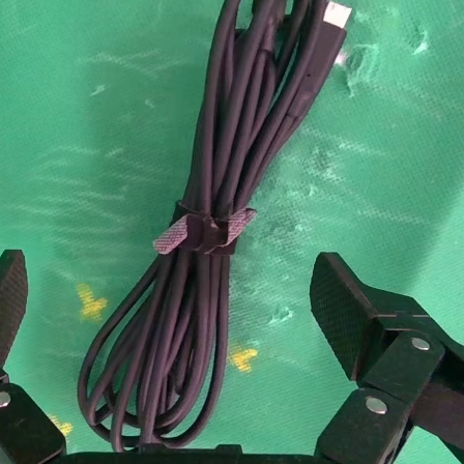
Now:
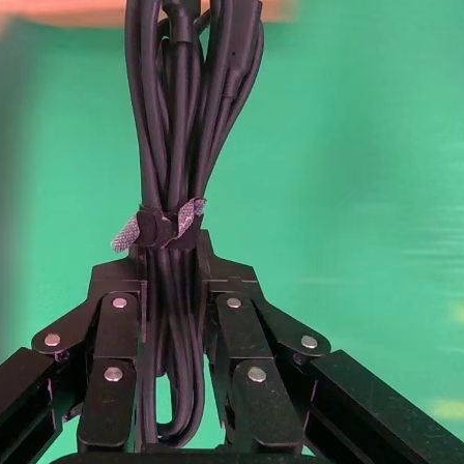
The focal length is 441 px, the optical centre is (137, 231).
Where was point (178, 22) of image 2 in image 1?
moved
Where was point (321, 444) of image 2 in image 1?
on the gripper
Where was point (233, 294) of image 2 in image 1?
on the gripper
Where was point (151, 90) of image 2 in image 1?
moved
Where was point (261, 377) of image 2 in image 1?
on the gripper
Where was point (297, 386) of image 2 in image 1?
on the gripper
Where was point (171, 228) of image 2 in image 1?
moved
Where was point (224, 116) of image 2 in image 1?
moved
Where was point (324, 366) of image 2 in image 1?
on the gripper
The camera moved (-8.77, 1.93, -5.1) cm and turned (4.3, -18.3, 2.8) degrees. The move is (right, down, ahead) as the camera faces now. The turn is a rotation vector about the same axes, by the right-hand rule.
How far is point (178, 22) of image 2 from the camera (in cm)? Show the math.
Same point in image 1: it moved, so can't triangulate
Estimated depth ≈ 12.4 cm
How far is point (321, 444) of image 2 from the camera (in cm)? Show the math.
Same point in image 1: it moves with the camera, so can't triangulate
Estimated depth ≈ 9.9 cm
